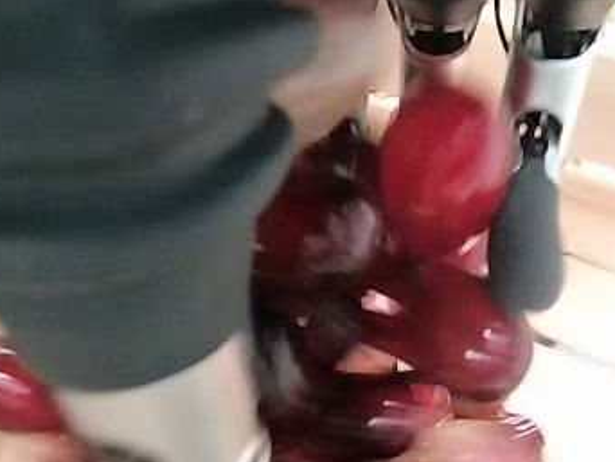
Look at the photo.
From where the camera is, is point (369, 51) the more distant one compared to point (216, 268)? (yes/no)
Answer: yes
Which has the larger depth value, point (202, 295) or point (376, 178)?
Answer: point (376, 178)
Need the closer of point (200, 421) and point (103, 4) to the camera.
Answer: point (103, 4)
